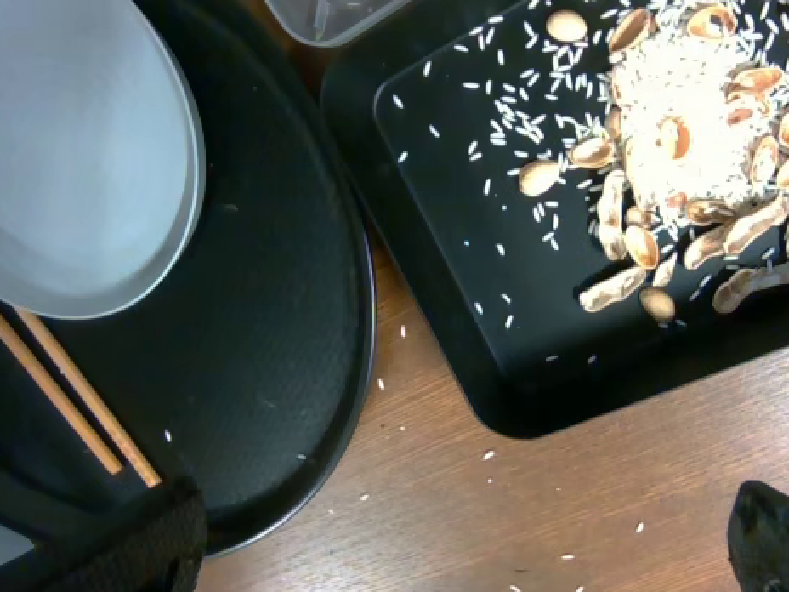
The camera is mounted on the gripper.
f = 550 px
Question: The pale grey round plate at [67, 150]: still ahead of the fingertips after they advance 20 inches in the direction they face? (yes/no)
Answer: no

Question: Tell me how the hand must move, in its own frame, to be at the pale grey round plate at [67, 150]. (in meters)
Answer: Measured from the fingertips in the gripper's own frame, the pale grey round plate at [67, 150] lies 0.217 meters left, 0.024 meters up and 0.231 meters forward.

